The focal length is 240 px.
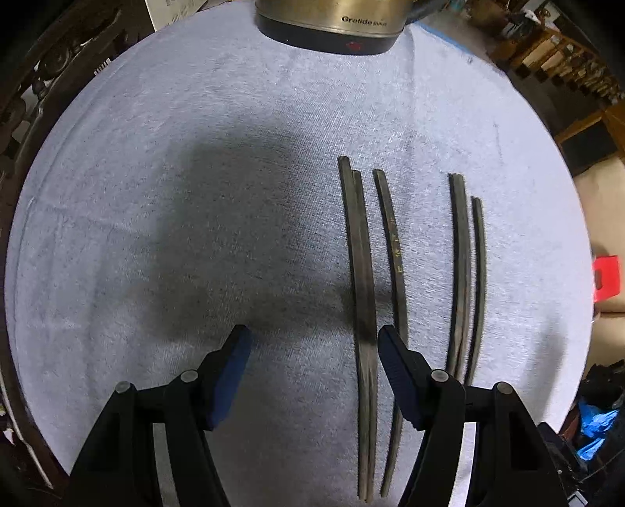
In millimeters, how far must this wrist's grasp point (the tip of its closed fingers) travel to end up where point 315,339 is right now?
21

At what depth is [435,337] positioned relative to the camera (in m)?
0.118

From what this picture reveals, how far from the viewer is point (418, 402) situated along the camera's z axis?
6.5cm

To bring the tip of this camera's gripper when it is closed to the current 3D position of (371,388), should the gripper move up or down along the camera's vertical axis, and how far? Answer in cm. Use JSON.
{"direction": "down", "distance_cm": 2.8}

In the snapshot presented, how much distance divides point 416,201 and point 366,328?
0.253 feet

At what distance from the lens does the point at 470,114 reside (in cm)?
14.8

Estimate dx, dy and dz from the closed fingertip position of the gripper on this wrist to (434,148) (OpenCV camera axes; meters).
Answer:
(0.084, -0.117, 0.003)

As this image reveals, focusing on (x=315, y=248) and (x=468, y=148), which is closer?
(x=315, y=248)

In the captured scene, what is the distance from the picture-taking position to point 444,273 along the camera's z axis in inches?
4.86

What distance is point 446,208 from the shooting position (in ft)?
0.422

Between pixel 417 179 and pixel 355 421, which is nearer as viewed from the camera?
pixel 355 421

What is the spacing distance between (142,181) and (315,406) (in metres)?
0.154

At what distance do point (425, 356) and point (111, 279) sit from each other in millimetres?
179

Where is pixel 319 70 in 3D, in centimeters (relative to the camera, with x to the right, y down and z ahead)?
(0.6, -14.3, 13.0)

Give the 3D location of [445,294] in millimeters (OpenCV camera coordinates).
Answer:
(77, 15, 122)

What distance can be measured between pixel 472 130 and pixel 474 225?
9.5 centimetres

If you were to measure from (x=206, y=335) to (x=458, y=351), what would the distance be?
0.464ft

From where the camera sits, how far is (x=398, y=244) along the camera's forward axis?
0.121m

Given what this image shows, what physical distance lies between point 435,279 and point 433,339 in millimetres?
34

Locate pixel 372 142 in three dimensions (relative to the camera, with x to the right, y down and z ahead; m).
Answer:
(0.036, -0.075, 0.126)

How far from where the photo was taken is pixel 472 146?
0.464 feet

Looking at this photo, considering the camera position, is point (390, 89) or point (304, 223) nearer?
point (304, 223)

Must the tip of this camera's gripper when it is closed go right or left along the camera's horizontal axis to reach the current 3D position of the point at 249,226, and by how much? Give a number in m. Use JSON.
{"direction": "left", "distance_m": 0.030}

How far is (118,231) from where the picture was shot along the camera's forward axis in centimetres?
10.0

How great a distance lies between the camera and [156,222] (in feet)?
0.343
